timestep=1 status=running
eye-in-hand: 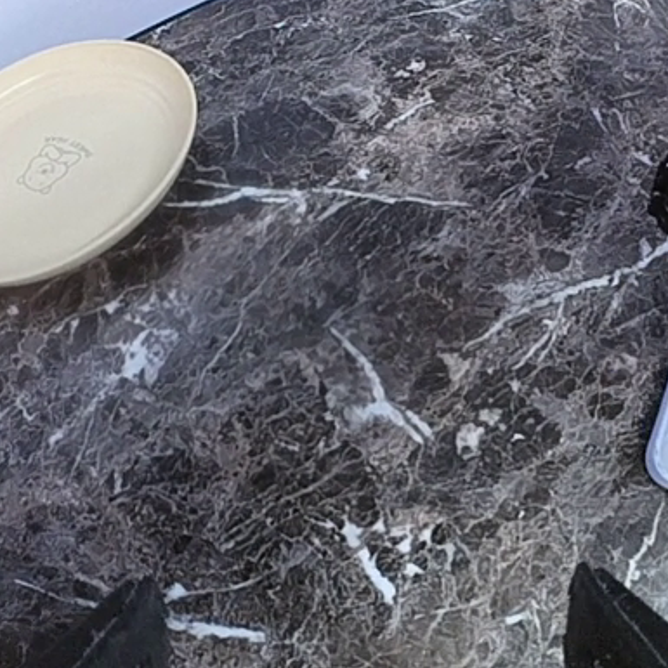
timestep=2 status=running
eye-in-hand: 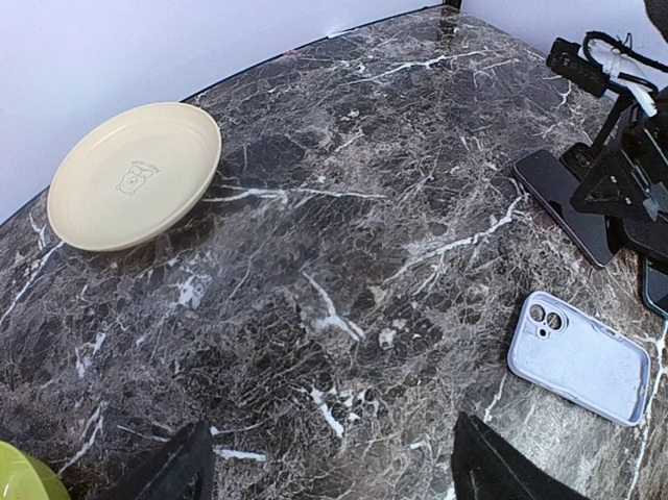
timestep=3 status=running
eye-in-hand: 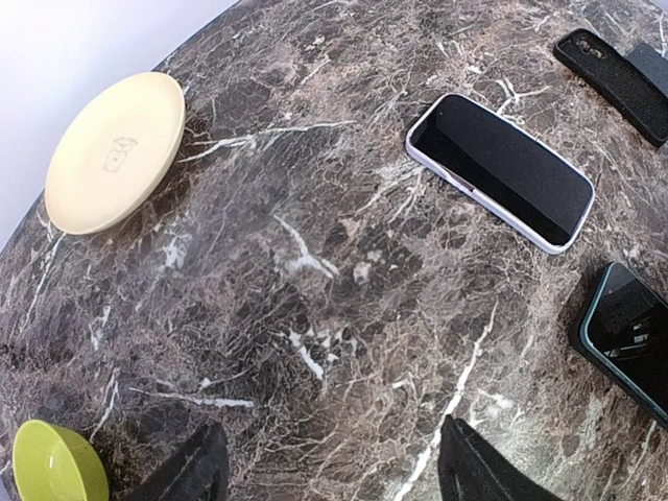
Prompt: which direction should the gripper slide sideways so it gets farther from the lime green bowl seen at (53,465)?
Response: right

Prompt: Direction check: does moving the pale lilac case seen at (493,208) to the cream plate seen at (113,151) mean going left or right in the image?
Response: left

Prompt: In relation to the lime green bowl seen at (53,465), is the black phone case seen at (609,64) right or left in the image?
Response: right

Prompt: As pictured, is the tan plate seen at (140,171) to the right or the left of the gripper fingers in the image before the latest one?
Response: left

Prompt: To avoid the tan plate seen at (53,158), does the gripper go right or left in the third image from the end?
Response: right

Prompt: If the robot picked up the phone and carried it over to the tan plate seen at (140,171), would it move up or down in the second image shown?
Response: up

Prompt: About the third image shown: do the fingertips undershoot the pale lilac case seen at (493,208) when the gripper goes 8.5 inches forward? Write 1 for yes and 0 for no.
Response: 0

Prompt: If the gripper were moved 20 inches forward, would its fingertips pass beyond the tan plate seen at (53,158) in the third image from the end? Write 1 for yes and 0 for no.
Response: 1

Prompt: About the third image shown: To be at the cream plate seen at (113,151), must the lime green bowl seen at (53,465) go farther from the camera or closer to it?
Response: farther

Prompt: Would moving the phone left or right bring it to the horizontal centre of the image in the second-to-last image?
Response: left

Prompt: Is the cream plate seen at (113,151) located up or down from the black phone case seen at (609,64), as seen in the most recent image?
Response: down

